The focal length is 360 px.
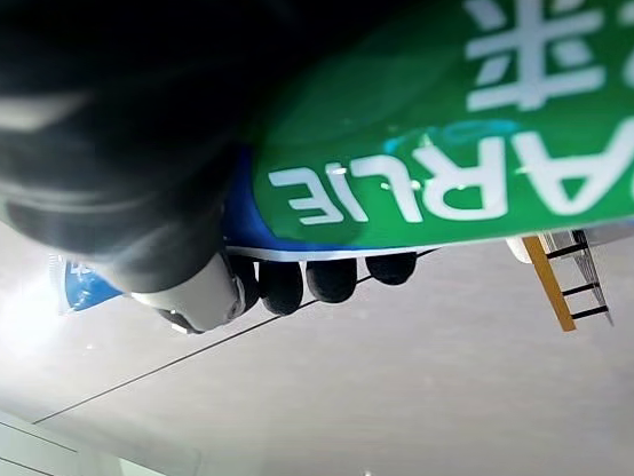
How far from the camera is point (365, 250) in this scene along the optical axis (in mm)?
89

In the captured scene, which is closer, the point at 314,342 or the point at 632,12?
the point at 632,12

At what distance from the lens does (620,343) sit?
2.124ft

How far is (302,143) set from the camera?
2.77 inches

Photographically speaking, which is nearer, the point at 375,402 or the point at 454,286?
the point at 454,286

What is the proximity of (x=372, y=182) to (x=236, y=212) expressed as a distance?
31 mm

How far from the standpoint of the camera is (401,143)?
6.7 cm

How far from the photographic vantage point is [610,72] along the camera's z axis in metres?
0.058

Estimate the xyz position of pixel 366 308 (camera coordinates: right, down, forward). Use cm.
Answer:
(8.9, 12.7, 65.0)

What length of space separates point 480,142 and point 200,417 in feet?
3.617

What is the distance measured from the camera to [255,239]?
0.292 ft

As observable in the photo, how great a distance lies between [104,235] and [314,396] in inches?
34.17

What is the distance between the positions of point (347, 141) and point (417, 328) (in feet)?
2.155

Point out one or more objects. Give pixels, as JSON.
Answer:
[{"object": "tube", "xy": [462, 167]}]

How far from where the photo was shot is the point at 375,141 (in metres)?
0.068

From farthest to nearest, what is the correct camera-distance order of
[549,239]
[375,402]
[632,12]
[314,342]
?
[375,402]
[314,342]
[549,239]
[632,12]

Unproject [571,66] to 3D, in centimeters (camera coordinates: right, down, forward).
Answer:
(3.9, -2.6, 5.9)

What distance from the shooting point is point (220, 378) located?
2.734 feet
